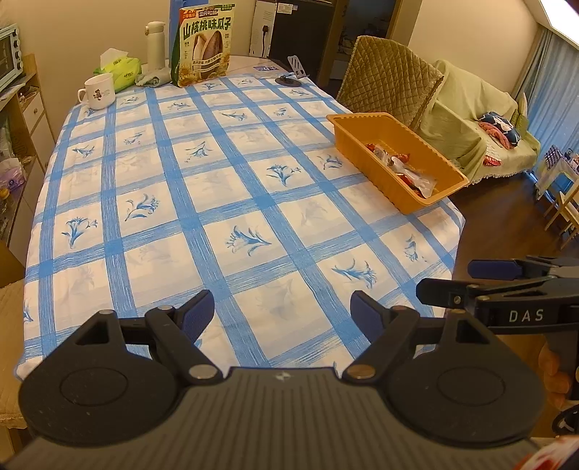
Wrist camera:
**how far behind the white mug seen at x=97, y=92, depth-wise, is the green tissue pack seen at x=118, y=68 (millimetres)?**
82

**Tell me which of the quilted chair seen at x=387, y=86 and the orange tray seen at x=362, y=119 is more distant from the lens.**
quilted chair

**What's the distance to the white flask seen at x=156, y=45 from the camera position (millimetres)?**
692

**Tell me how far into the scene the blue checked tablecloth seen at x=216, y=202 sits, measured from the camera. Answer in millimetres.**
403

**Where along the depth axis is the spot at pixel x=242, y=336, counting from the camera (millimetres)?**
281

